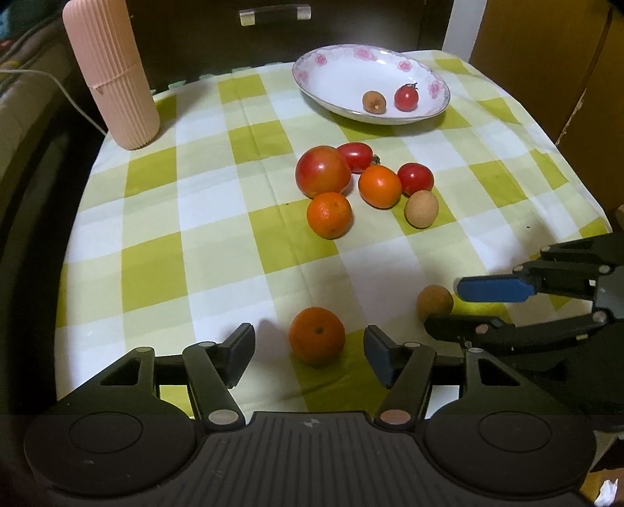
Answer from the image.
the cherry tomato @ 406,98 depth estimate (millimeters) = 267
the orange tomato @ 379,186 / the pink ribbed cylinder @ 111,74 distance (millimeters) = 257
the orange tomato @ 379,186 measured width (millimeters) = 36
the green-checked cloth @ 156,273 distance from lens (millimeters) = 195
the small tangerine @ 317,340 aperture needed (millimeters) = 32
depth at the orange tomato @ 379,186 (millimeters) = 213
foreground pick, the small tangerine @ 317,340 vs the white flowered plate @ 312,74 = small tangerine
further back: the big tomato @ 323,176 or the longan @ 374,102 = longan
